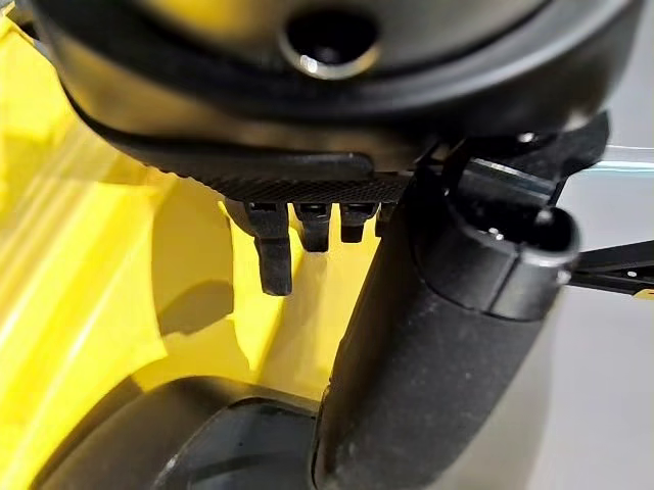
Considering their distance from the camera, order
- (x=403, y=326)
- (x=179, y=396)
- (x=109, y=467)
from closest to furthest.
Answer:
(x=403, y=326)
(x=109, y=467)
(x=179, y=396)

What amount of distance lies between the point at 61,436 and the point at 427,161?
0.151 metres

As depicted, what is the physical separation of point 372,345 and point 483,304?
24mm

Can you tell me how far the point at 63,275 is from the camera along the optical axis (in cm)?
11.2

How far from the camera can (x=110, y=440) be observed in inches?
4.20

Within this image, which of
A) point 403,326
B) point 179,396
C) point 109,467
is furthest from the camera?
point 179,396

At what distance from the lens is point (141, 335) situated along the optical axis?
132 mm

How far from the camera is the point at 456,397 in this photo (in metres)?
0.065

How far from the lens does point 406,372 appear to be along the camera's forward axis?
0.064m

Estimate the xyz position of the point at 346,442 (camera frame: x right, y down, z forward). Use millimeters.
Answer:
(1, 45, 75)

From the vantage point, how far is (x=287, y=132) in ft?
0.164

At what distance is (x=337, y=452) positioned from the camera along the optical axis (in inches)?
3.04

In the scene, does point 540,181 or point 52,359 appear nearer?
point 540,181

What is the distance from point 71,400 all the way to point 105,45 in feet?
0.413

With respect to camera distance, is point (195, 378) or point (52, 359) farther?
point (195, 378)

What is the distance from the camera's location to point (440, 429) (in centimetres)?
6.8

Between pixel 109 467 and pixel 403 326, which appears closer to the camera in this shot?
pixel 403 326

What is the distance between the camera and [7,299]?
0.339ft

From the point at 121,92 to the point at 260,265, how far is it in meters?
0.110

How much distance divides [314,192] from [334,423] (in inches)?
2.33

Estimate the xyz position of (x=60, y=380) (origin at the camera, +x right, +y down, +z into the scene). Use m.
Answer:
(-0.101, 0.044, 0.110)

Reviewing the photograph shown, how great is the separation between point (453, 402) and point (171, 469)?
3.59 inches

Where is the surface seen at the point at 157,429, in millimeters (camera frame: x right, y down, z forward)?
(-64, 60, 108)
